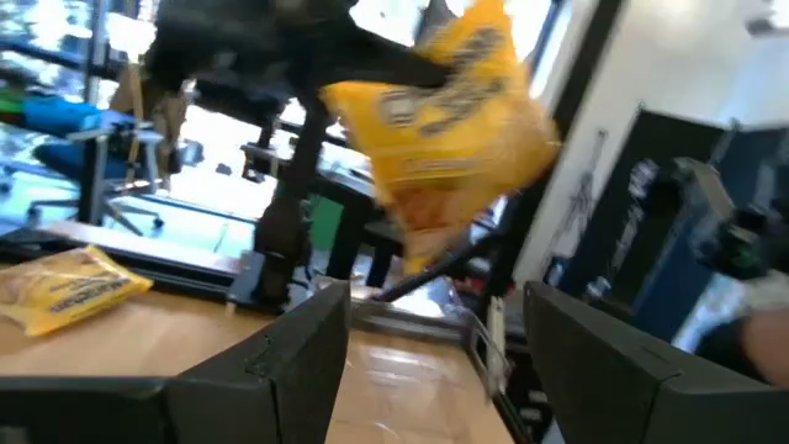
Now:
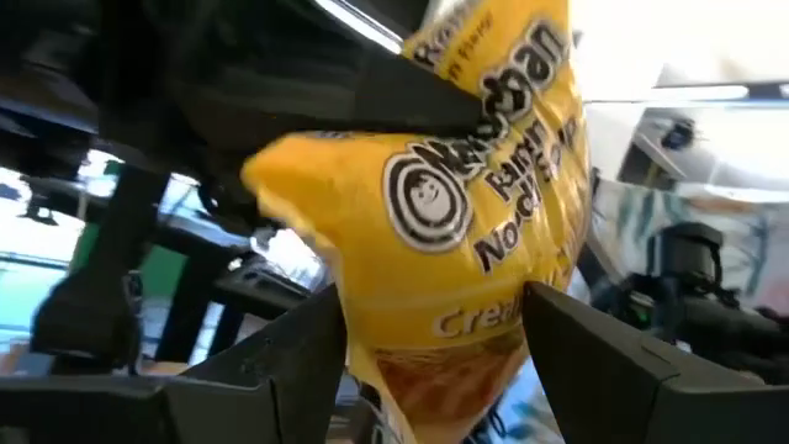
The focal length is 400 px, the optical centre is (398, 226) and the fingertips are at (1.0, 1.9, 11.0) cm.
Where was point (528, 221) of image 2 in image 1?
[459, 122]
